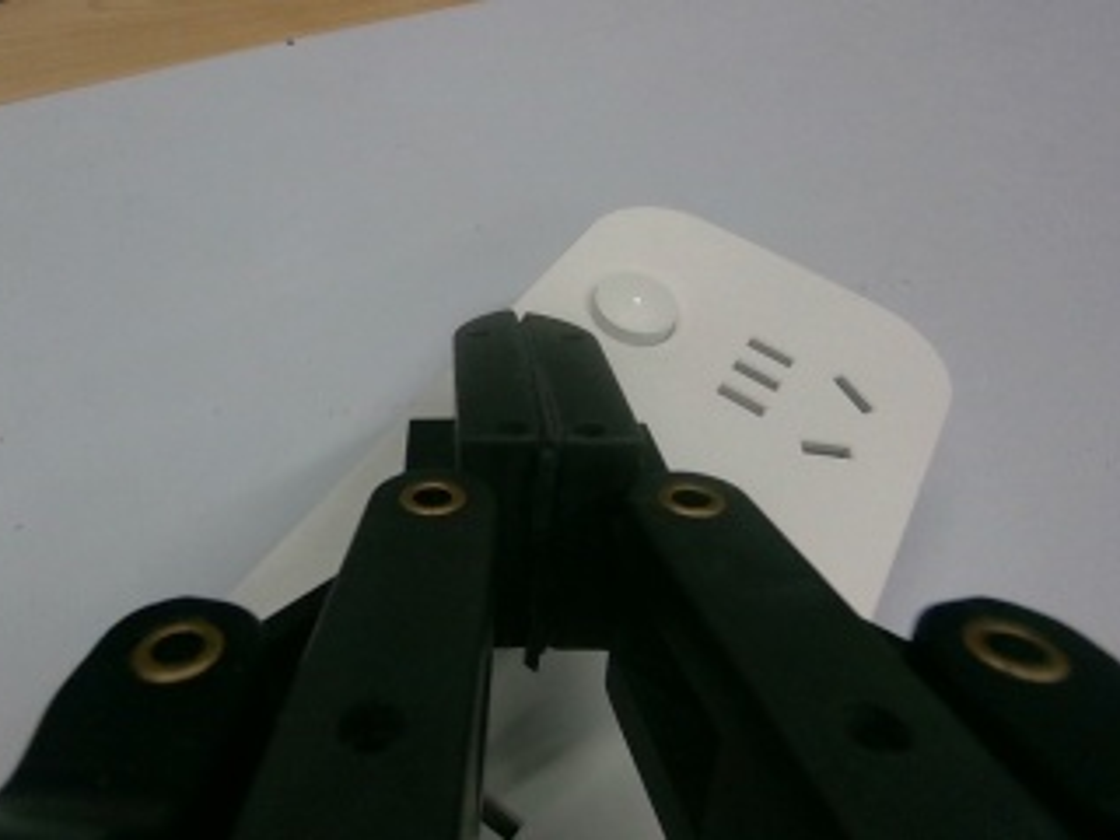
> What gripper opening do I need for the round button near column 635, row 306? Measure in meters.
around 0.015 meters
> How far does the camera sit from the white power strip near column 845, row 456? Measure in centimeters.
around 11.7 centimeters
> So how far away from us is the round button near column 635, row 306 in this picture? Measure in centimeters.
around 12.7 centimeters
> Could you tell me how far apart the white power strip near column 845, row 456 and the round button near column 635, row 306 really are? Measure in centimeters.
around 4.0 centimeters
